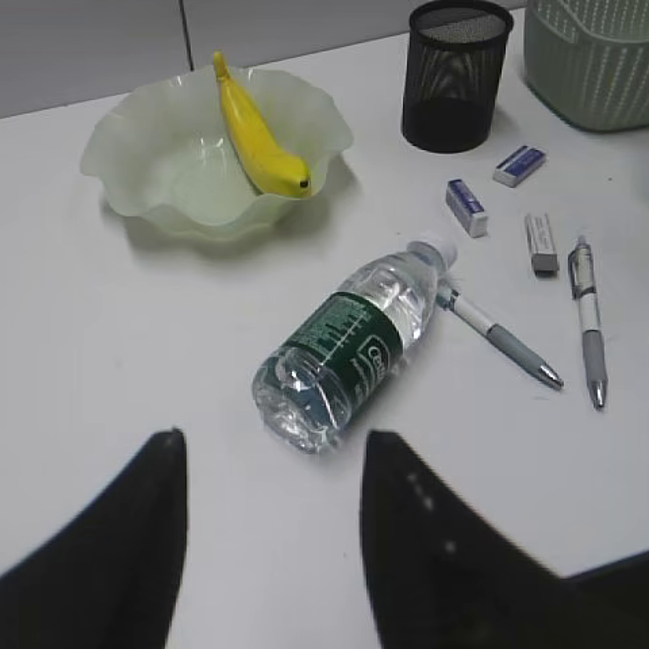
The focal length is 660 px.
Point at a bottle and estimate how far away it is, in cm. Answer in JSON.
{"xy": [325, 372], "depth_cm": 36.9}
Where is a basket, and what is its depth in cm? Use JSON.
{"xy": [606, 61], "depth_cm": 52.7}
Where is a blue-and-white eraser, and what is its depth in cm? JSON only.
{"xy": [529, 158], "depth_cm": 54.9}
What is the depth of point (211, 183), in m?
0.58
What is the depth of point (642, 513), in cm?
35.5
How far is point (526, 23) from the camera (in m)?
0.61
